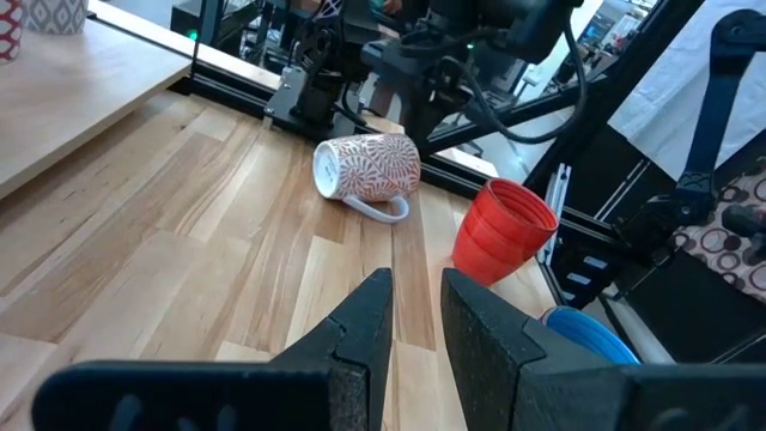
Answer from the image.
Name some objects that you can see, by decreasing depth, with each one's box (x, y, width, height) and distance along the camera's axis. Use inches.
brown patterned cloth: [675, 157, 91, 147]; 72.8 in
patterned mug: [314, 134, 106, 90]; 17.0 in
red cup: [452, 178, 106, 107]; 15.4 in
wooden board: [0, 92, 469, 338]; 13.4 in
wooden board: [0, 22, 190, 176]; 13.3 in

